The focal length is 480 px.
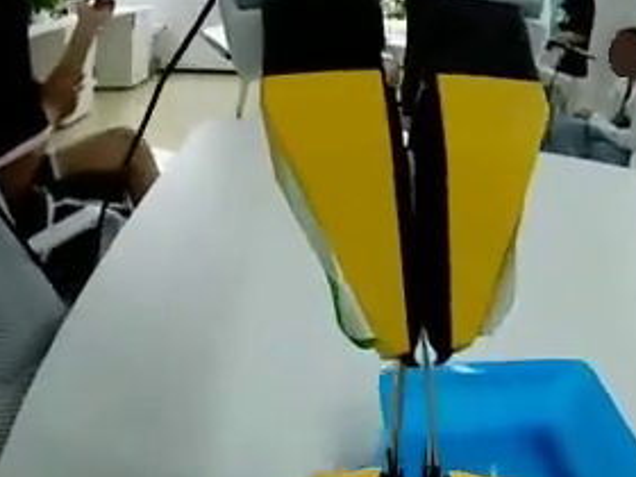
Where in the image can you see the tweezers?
[430,425]

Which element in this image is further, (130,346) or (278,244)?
(278,244)

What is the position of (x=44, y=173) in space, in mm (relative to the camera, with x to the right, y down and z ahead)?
(-586, -137, 891)

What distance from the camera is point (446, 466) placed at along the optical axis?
230 mm

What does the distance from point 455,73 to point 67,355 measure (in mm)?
301

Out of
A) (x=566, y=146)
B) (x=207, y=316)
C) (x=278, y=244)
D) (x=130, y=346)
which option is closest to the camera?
(x=130, y=346)

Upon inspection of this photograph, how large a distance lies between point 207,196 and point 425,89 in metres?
0.440

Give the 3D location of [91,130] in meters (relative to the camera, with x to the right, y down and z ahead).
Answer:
(-1.521, -0.703, 2.880)

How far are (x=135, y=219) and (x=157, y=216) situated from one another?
0.91 inches

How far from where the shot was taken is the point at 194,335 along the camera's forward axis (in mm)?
315

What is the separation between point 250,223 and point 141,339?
0.583ft

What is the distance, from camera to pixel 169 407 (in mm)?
259

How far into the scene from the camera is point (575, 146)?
6.399ft

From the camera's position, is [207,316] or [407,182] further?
[207,316]

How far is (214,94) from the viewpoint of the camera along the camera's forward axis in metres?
3.696

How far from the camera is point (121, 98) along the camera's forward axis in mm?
3568

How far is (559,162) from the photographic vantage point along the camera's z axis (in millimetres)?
724

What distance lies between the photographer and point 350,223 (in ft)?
0.241
